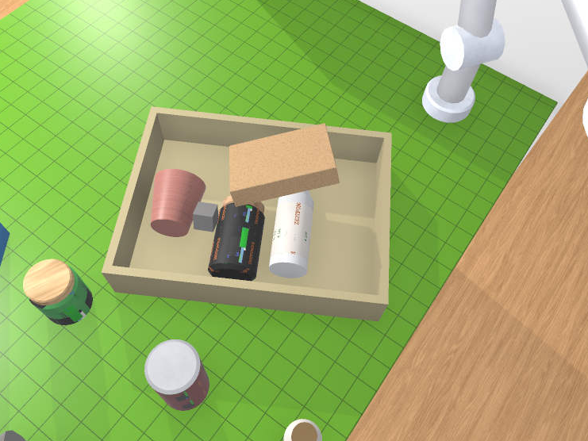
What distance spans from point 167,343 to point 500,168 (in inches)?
25.46

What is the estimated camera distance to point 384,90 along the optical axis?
1028mm

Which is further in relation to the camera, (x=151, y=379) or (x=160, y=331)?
(x=160, y=331)

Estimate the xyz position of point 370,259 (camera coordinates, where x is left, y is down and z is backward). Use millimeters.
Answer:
(-121, 62, -851)

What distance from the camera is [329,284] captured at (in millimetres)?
828

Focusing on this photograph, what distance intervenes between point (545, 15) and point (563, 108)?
50.28 inches

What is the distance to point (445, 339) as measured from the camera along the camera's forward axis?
159.1 centimetres

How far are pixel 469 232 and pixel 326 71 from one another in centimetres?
41.7

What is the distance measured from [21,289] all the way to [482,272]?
135.1cm

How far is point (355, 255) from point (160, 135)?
1.281ft

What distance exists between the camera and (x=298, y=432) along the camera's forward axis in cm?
62.4

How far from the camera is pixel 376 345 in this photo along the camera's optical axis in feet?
2.584

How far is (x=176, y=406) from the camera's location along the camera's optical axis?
0.701 meters

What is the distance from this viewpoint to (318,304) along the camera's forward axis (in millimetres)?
769

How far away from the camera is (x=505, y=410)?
1.499m

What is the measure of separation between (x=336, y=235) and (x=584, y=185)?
55.03 inches

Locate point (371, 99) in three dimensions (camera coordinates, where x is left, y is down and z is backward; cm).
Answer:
(-14.8, -23.0, -101.6)

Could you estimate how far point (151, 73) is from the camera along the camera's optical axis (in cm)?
102.4

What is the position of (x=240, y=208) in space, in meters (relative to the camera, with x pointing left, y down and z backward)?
(0.081, -0.018, -0.804)
